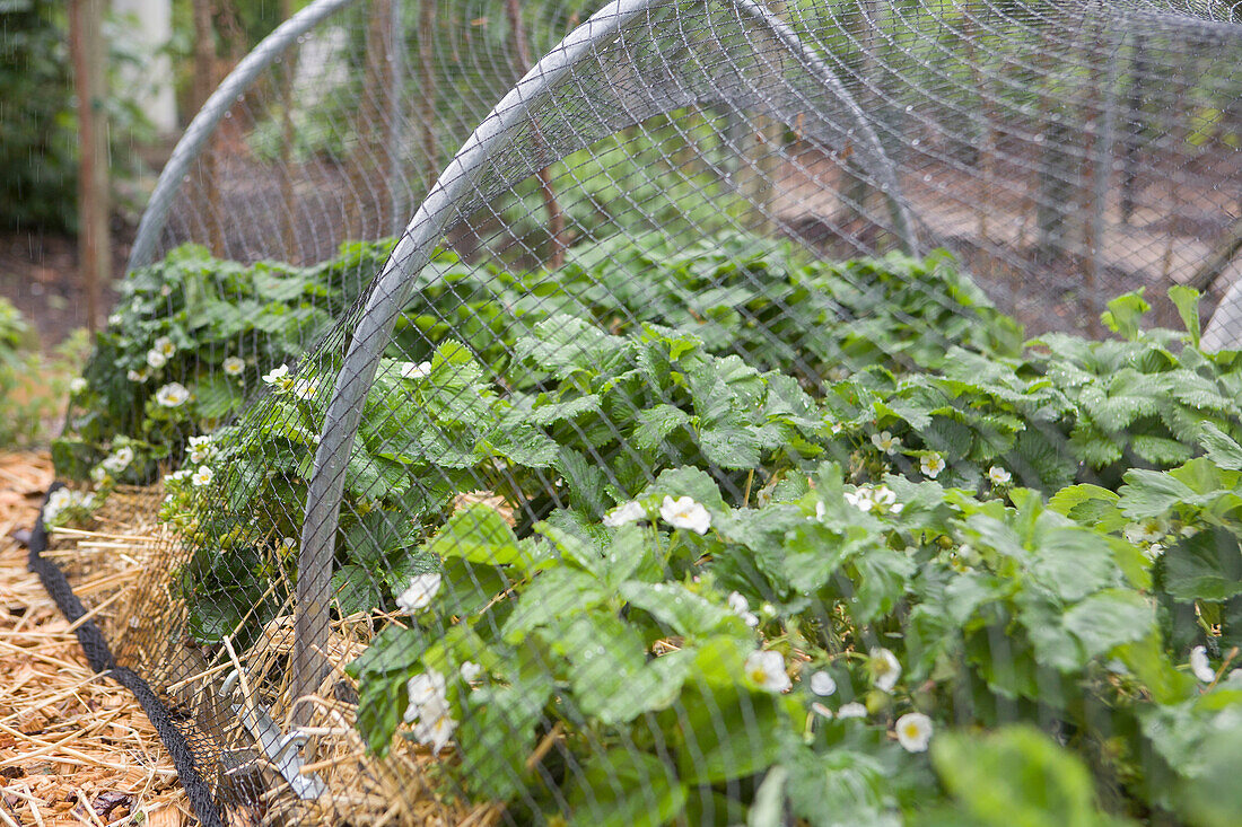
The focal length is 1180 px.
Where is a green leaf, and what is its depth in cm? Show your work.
Pixel: (1015, 779)
Endpoints: (932, 754), (1107, 818)
Size in the image = sqrt((1107 - 932)^2 + (818 - 754)^2) = 186 px
True size: about 8.0 cm
Depth = focal length * true size / size in the image = 1180 * 8.0 / 186 = 50.8 cm
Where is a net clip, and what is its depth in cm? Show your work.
Pixel: (276, 742)
Endpoints: (225, 677), (318, 797)
Size in the image = sqrt((318 - 225)^2 + (797 - 677)^2) = 152 px
True size: about 10.3 cm
Depth = focal length * true size / size in the image = 1180 * 10.3 / 152 = 80.0 cm
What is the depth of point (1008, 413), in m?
0.959
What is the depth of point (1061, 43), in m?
1.026
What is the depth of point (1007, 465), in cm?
95.4
